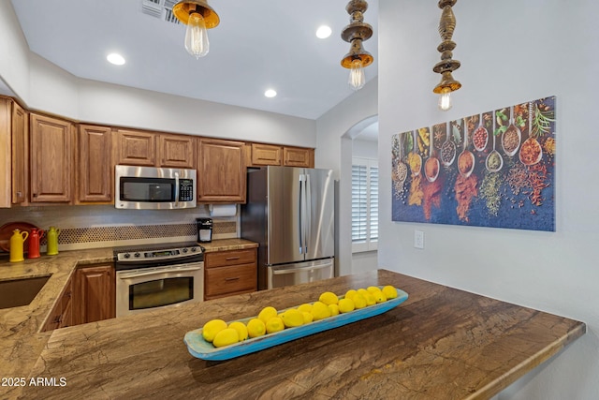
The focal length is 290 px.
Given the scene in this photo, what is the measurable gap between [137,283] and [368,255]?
3.43 meters

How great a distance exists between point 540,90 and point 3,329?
2.57 metres

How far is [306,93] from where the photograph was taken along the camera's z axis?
135 inches

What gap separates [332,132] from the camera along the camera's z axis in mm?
3783

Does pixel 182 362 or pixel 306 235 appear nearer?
pixel 182 362

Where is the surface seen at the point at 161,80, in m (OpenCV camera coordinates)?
(-1.38, -1.19, 2.87)

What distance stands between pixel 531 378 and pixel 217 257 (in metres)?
2.67

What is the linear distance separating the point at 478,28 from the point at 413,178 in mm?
895

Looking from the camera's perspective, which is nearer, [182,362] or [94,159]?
[182,362]

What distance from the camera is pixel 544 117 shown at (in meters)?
1.30

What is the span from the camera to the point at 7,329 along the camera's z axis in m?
1.20

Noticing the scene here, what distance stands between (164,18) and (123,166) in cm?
143

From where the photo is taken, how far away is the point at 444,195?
1.73 m

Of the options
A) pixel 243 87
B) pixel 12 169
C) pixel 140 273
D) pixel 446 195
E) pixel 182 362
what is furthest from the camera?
pixel 243 87

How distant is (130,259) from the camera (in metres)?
2.64

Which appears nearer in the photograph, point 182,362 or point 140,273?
point 182,362

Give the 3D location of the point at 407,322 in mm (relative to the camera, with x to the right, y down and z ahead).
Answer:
(410, 465, 1089)

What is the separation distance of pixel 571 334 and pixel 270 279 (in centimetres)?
254

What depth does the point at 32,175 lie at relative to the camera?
233 cm

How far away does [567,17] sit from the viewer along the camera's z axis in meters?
1.24

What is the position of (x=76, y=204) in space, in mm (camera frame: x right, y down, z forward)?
(-2107, 44, 2713)

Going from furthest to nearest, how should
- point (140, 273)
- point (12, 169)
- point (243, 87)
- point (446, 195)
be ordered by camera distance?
point (243, 87) → point (140, 273) → point (12, 169) → point (446, 195)

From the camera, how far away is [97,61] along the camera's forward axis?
2498mm
